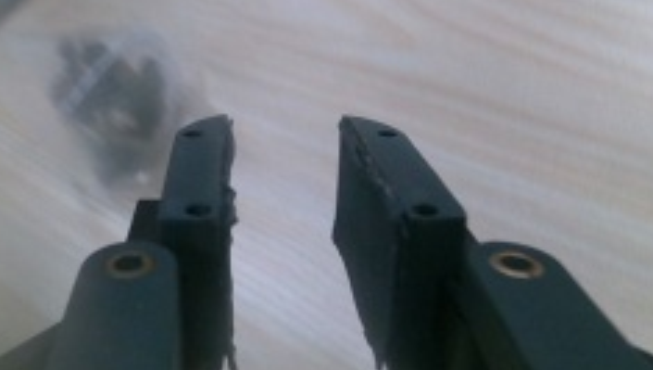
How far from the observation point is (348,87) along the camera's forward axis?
203 millimetres

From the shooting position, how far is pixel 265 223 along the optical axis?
0.592 feet

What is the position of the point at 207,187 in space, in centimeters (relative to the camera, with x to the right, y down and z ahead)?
(-1.6, 0.0, 8.1)

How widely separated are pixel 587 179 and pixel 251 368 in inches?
4.23

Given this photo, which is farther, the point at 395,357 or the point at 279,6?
the point at 279,6

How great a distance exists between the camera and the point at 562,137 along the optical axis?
191mm

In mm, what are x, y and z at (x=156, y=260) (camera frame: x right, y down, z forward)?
(-20, 9, 69)

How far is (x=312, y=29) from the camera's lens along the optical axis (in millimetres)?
215

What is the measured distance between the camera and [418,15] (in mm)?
216

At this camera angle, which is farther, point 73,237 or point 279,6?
point 279,6

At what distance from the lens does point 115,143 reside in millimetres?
165

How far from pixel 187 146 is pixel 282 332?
0.09 m

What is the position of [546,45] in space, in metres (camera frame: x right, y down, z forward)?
(0.071, -0.046, 0.207)

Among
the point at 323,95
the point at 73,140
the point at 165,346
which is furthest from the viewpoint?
the point at 323,95

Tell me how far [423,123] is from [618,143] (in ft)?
0.18

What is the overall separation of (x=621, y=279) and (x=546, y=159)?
0.04 meters

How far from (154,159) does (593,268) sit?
125 mm

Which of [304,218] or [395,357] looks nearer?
[395,357]

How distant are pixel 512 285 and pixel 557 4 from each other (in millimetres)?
171

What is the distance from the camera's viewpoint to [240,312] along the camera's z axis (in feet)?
0.55

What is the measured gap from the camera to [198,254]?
7.5 centimetres

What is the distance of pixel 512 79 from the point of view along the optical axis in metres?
0.20

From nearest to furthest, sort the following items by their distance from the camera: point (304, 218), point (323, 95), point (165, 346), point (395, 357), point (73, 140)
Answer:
point (165, 346)
point (395, 357)
point (73, 140)
point (304, 218)
point (323, 95)
